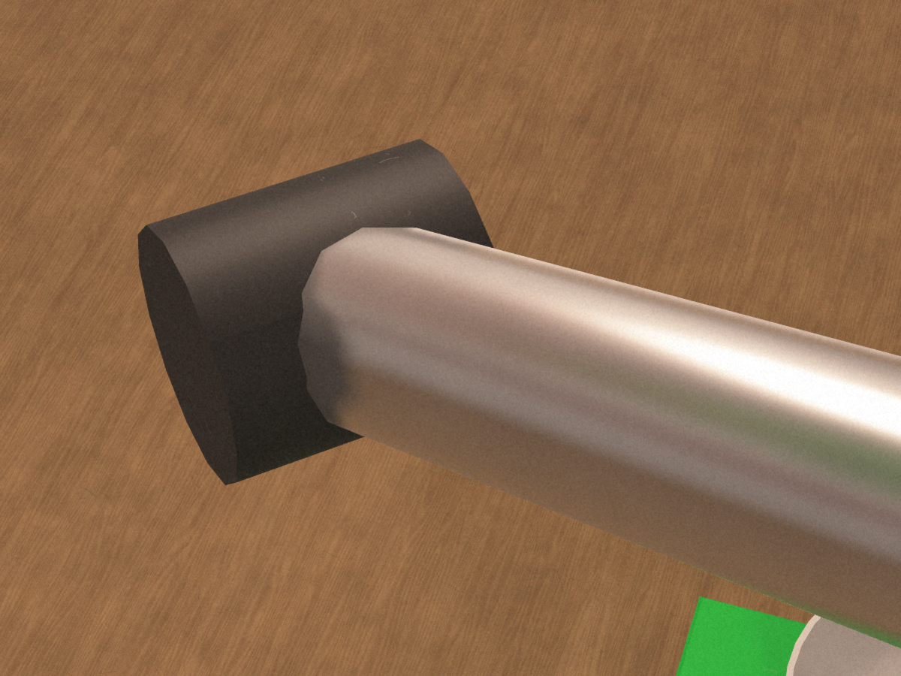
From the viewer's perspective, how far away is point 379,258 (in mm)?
604

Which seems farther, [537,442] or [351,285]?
[351,285]

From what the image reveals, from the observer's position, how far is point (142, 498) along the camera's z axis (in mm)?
2125

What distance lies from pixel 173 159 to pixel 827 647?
156.5 cm

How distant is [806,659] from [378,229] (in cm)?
45.6

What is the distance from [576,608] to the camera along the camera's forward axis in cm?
203.7

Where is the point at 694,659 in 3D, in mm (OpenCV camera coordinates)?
(120, 158, 1063)

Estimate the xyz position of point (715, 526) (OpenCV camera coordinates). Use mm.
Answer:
(61, 43, 493)

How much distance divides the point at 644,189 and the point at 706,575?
536mm

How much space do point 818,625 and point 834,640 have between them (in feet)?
0.076

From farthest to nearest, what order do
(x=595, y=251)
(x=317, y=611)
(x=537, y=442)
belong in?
1. (x=595, y=251)
2. (x=317, y=611)
3. (x=537, y=442)

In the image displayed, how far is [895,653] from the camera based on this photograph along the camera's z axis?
103.5 centimetres

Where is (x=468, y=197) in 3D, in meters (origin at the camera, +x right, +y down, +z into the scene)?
(0.005, -0.041, 0.634)

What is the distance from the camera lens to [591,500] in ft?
1.733

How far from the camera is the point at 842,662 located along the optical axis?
1023 mm

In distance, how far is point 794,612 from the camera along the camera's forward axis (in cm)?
203.5

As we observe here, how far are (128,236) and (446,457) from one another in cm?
183.5

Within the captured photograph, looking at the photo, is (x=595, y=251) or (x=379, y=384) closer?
(x=379, y=384)

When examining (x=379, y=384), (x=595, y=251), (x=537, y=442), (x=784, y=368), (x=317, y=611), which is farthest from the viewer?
(x=595, y=251)

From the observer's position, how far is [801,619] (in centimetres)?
203.0

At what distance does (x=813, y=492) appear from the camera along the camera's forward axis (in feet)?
1.535

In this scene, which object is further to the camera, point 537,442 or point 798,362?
point 537,442

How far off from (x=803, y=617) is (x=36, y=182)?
993 mm
